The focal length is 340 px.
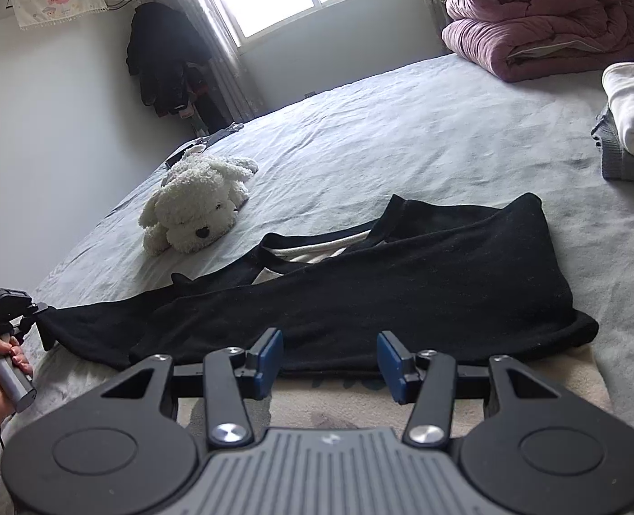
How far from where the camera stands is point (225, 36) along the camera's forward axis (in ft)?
6.78

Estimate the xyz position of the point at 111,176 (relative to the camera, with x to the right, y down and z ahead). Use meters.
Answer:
(-1.353, -0.527, 1.865)

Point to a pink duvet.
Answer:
(547, 6)

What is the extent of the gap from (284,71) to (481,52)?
1958mm

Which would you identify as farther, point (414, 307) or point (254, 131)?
point (254, 131)

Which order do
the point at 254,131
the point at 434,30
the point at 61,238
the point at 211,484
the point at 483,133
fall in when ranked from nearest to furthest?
1. the point at 211,484
2. the point at 483,133
3. the point at 254,131
4. the point at 61,238
5. the point at 434,30

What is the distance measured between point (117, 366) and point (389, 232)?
0.32 metres

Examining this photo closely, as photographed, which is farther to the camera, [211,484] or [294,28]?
[294,28]

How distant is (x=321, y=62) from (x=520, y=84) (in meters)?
1.96

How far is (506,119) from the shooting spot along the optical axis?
1.339ft

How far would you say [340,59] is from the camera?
82.21 inches

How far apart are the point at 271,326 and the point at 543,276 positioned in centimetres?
20.9

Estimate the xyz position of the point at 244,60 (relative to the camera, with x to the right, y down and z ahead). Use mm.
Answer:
(-567, -1512, 2225)

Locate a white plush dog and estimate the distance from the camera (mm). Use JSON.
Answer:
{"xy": [195, 213], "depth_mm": 463}

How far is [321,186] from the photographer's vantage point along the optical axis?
477mm

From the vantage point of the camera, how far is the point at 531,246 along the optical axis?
202 mm

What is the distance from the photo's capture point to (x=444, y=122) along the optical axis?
19.61 inches

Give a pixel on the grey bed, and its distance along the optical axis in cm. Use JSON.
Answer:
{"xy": [371, 137], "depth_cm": 56.9}

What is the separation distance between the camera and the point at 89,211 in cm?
170.9

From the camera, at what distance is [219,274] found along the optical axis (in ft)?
1.27
